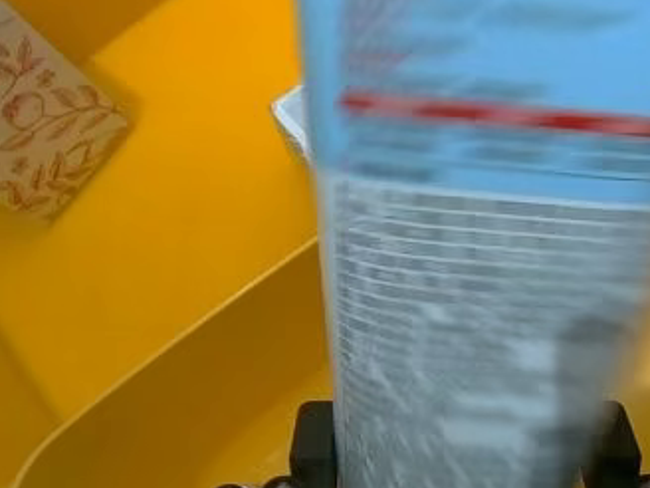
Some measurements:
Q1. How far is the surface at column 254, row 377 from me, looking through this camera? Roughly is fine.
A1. 10 inches

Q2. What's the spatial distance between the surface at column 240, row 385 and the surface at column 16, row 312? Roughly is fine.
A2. 6 inches

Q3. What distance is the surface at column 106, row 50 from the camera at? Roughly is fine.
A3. 15 inches

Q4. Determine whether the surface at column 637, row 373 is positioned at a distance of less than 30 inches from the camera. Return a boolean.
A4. True

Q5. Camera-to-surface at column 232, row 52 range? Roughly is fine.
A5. 14 inches

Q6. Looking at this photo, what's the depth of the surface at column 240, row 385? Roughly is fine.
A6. 10 inches

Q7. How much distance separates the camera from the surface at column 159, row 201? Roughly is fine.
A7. 14 inches

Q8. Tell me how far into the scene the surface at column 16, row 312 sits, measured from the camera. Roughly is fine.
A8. 14 inches

